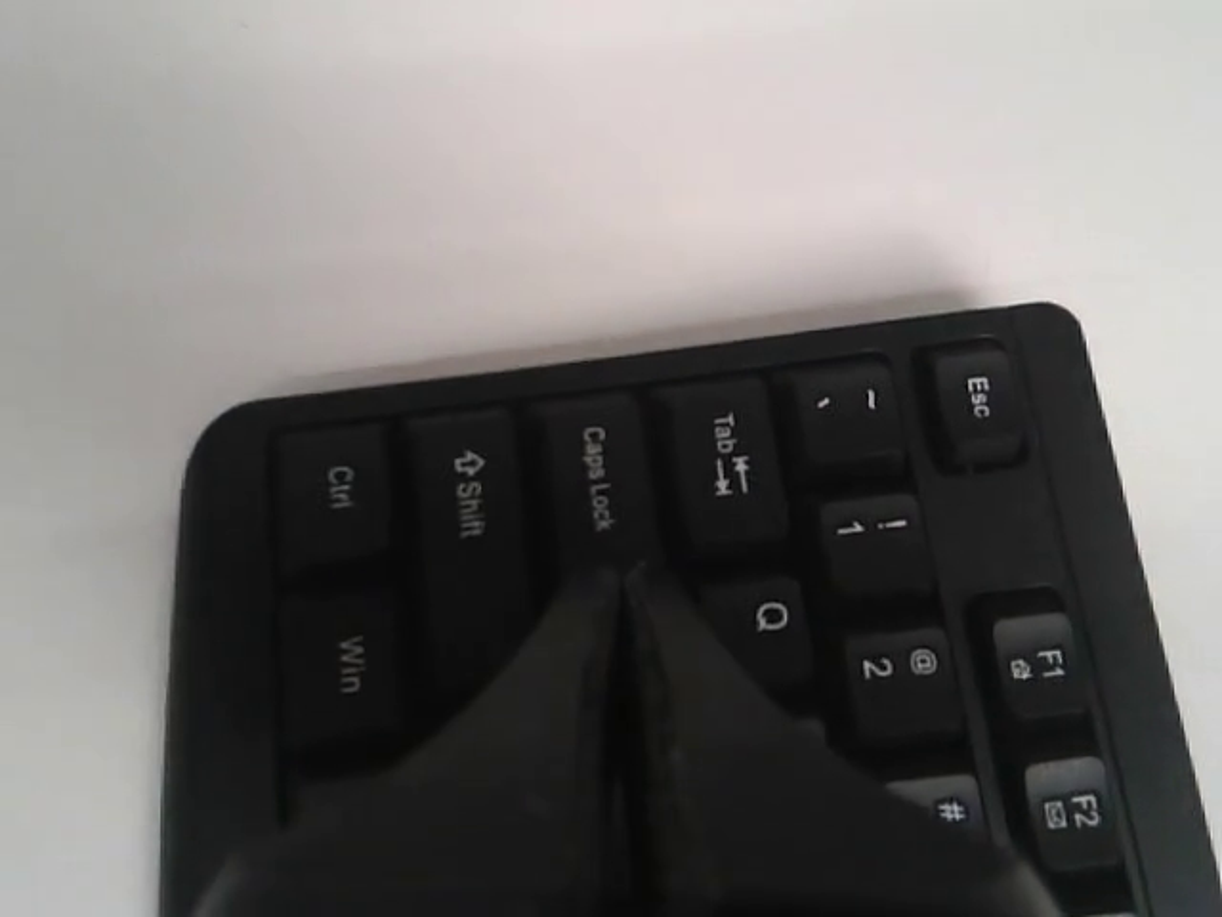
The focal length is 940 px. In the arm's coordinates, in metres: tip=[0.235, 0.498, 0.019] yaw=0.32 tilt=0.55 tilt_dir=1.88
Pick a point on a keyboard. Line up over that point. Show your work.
Keyboard: pixel (884, 505)
Spot straight below the gripper: (612, 670)
Offset right in the image ≈ 0.038 m
Offset up in the image ≈ 0.025 m
Image right, in the arm's axes = (cos(yaw), sin(yaw)) = (cos(0.32), sin(0.32)) = (0.949, 0.315)
Image up, in the arm's axes = (-sin(yaw), cos(yaw)) = (-0.315, 0.949)
Move = offset right * image right + offset up * image up = 0.038 * (0.949, 0.315) + 0.025 * (-0.315, 0.949) = (0.028, 0.036) m
Goal = tip + move = (0.235, 0.498) + (0.028, 0.036) = (0.263, 0.534) m
Distance to move = sqrt(0.028^2 + 0.036^2) = 0.046 m
Lined up before the move (within 0.02 m)? 0.046 >= 0.02, so no
